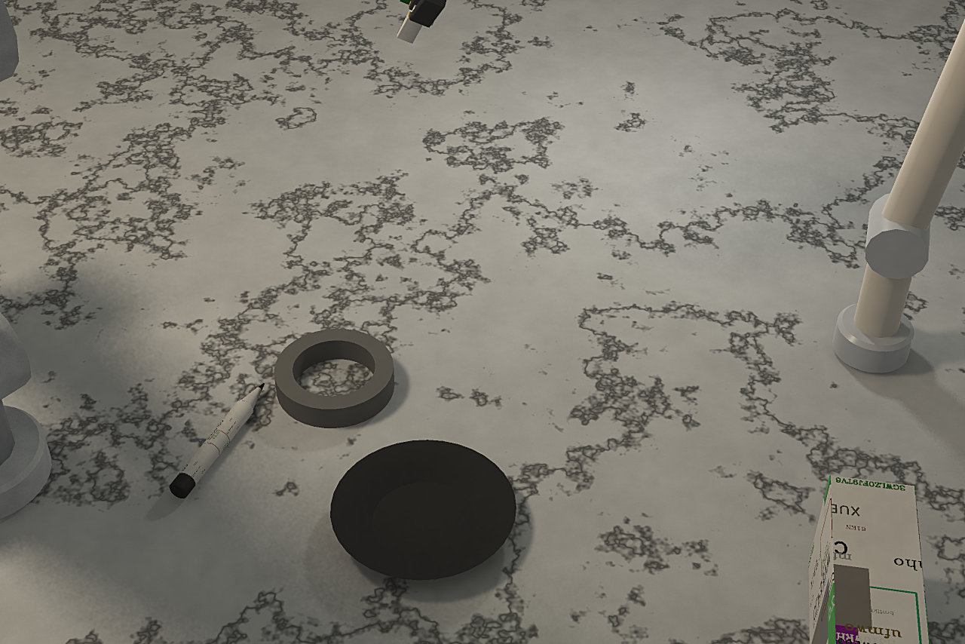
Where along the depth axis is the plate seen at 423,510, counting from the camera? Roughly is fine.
1.16 meters

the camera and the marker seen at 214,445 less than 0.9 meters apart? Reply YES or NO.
NO

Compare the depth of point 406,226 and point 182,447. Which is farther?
Point 406,226

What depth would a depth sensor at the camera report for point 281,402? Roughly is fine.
1.25 meters

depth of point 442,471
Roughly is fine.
1.19 meters

